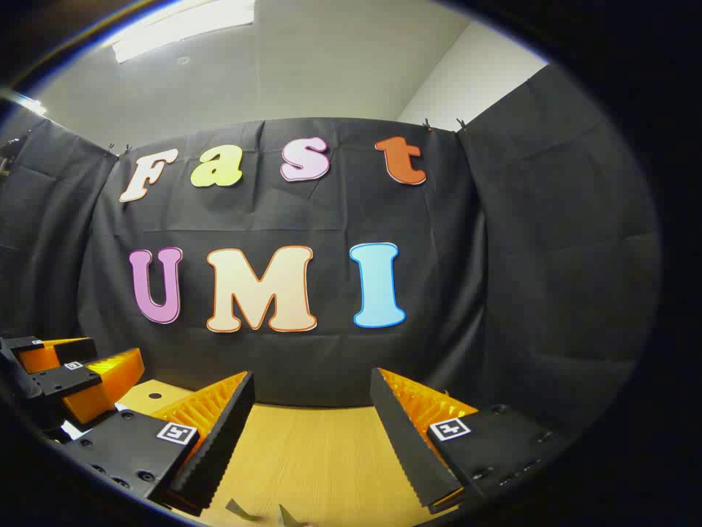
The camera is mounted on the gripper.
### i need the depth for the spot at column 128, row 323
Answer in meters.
around 0.564 m

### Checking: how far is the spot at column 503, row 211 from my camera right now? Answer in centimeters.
around 73.3 cm

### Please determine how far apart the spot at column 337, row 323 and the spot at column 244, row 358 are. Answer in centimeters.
around 33.4 cm

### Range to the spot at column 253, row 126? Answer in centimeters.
around 81.5 cm

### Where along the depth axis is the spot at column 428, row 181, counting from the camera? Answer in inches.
around 33.3 in

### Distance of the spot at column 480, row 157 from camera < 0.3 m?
no

